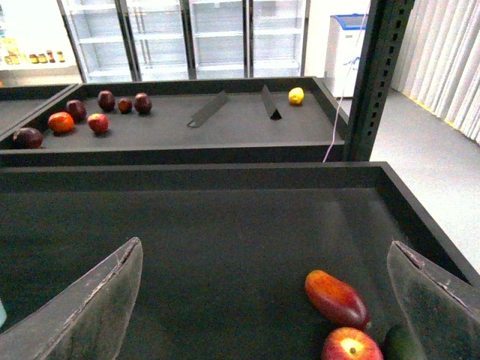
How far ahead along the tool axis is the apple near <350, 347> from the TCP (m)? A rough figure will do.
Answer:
About 0.16m, forward only.
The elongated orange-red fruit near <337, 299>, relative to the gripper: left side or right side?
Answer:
The answer is right.
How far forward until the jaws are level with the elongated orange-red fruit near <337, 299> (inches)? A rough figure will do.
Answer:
The elongated orange-red fruit near <337, 299> is 10in ahead.
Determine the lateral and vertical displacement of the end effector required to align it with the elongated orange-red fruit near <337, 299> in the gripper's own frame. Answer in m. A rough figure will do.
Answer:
The gripper should go 0.15m to the right and 0.33m down.
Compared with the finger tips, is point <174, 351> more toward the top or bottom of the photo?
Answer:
Point <174, 351> is closer to the bottom edge than the finger tips.
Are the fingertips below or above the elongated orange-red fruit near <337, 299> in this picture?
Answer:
In the picture, the fingertips are above the elongated orange-red fruit near <337, 299>.
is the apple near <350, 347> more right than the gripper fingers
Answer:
yes
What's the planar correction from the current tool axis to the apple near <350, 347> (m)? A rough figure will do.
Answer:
The alignment correction needed for the apple near <350, 347> in gripper coordinates is 0.14m to the right and 0.32m down.
